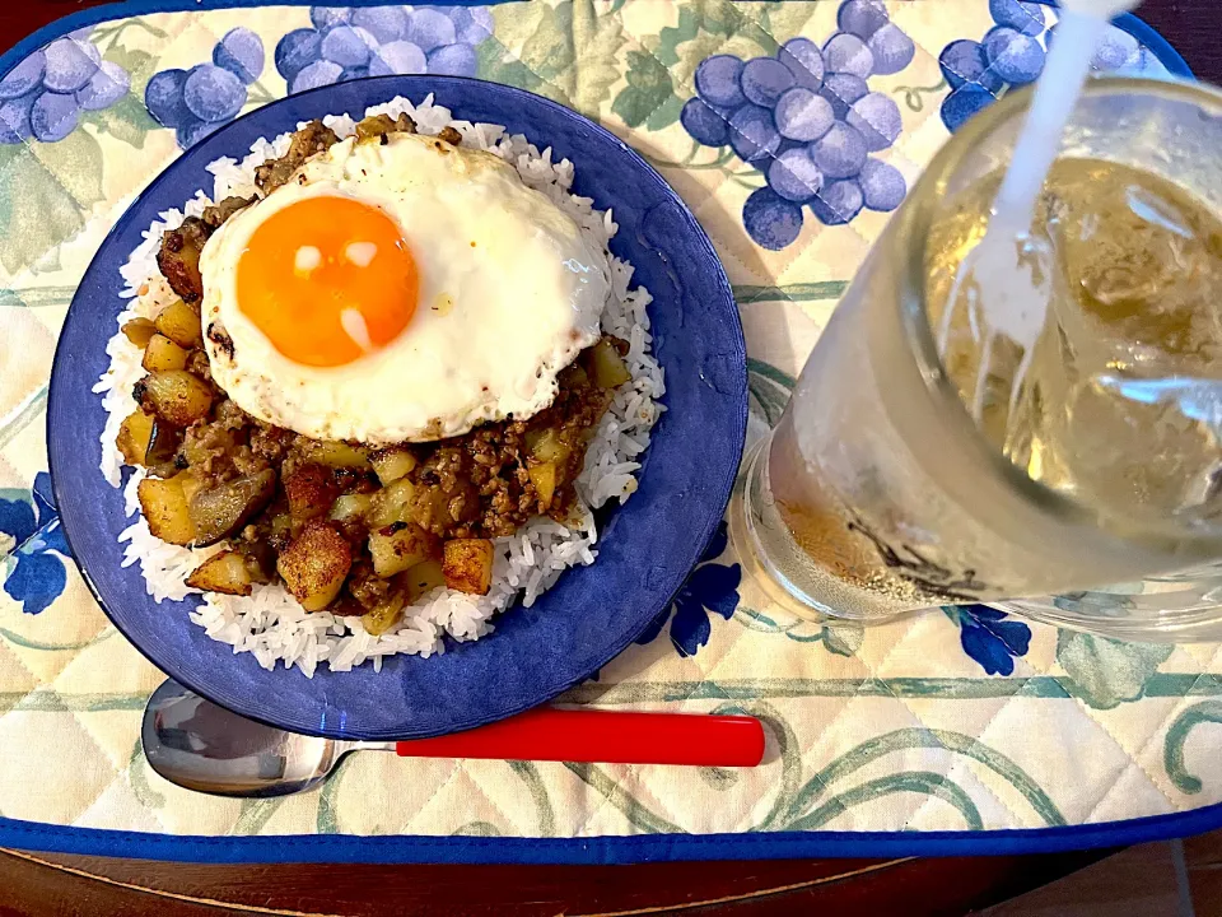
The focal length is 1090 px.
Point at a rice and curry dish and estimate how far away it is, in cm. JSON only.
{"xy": [377, 390], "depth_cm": 34.5}
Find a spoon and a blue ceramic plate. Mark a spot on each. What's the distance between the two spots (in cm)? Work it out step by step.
Spoon: pixel (532, 732), depth: about 35.9 cm
Blue ceramic plate: pixel (521, 632), depth: about 35.7 cm
Gap across the image: about 3.3 cm
Depth gap = 35.9 - 35.7 = 0.2 cm
Distance = sqrt(gap across the image^2 + depth gap^2) = sqrt(3.3^2 + 0.2^2) = 3.3 cm
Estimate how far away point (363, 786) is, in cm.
36.7
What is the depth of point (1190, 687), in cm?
37.5
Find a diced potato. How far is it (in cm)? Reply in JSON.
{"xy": [316, 566], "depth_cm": 34.1}
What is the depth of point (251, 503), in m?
0.348
